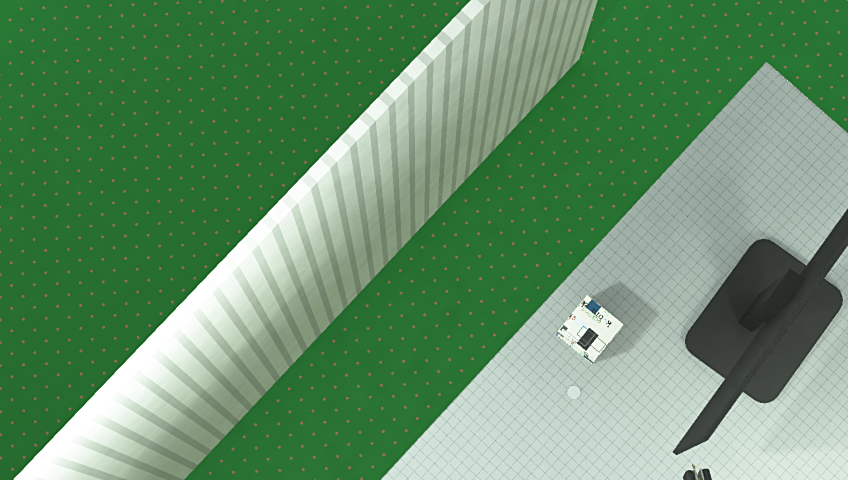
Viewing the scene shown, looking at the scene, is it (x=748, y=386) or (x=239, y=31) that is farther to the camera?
(x=239, y=31)

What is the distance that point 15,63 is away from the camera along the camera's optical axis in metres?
4.081

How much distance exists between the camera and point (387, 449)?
155.70 inches

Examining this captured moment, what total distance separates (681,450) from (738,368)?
0.144 m

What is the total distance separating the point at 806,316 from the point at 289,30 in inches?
55.10

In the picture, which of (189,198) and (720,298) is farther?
(189,198)

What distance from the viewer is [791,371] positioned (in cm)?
312.7

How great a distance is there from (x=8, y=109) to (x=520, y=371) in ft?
4.705

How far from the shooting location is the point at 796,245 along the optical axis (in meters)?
3.170

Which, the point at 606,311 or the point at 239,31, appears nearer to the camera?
the point at 606,311

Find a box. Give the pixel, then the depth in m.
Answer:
(589,329), 3.081 m

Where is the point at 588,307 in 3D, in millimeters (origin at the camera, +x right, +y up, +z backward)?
(252, -103, -3087)

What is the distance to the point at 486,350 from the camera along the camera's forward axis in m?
3.988

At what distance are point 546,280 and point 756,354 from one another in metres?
1.259

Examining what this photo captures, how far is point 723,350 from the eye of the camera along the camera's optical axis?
3.132 meters

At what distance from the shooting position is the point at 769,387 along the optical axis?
312.3cm

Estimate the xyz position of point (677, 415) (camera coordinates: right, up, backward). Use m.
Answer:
(0.392, -0.272, -3.125)

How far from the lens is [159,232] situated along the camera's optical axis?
4025 mm
